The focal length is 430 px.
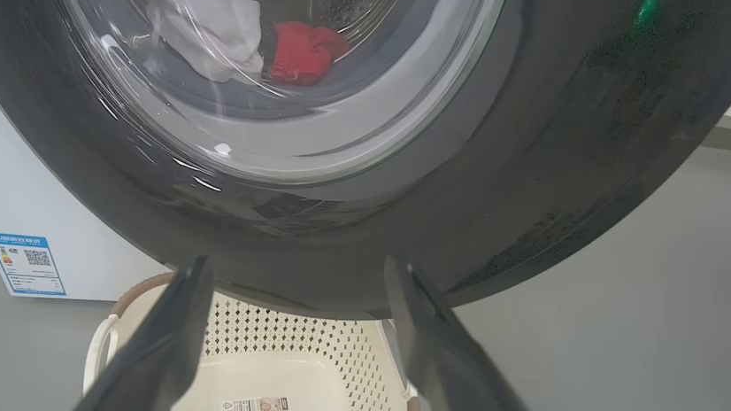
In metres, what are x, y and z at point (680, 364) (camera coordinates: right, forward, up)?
(0.504, 0.749, -0.257)

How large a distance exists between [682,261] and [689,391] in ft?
1.190

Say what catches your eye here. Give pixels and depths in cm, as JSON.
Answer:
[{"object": "clothes", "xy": [300, 52], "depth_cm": 44.6}]

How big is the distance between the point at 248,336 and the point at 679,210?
1120 mm

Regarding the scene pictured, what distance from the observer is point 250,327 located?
0.533 m

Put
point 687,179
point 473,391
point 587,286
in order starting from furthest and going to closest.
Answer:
point 687,179
point 587,286
point 473,391

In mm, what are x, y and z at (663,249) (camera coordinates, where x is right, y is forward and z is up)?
(630, 1006, -96)

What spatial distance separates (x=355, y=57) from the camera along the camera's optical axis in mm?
435

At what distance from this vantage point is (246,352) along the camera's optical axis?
547mm

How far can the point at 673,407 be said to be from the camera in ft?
2.212

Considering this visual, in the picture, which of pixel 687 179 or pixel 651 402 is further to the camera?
pixel 687 179

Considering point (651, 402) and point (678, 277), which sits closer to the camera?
point (651, 402)

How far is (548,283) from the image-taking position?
0.823m

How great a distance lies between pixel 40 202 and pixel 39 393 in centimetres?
23.0

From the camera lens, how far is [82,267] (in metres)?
0.492

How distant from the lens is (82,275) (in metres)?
0.499

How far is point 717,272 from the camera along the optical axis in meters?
0.984

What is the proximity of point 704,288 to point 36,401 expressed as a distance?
1.155 m
